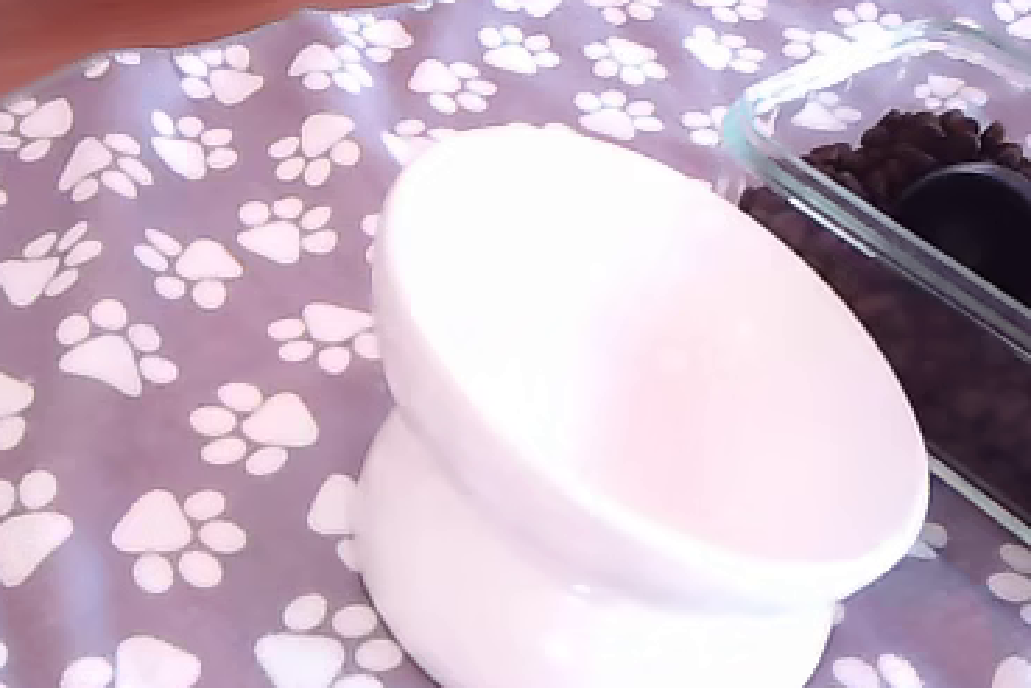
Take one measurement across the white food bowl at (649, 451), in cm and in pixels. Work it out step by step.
True span ≈ 13.6 cm
Edge pixels: (423, 664), (758, 226)
Span in pixels = √((758 - 423)² + (664 - 226)²) = 551 px
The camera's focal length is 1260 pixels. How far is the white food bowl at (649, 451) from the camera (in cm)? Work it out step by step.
Distance from the camera = focal length × true span / span in pixels = 1260 × 13.6 / 551 = 31.1 cm
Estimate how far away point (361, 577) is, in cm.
30.4
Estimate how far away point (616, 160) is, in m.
0.31
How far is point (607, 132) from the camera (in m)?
0.45
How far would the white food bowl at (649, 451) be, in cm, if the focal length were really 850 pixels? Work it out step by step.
Distance from the camera = focal length × true span / span in pixels = 850 × 13.6 / 551 = 21.0 cm
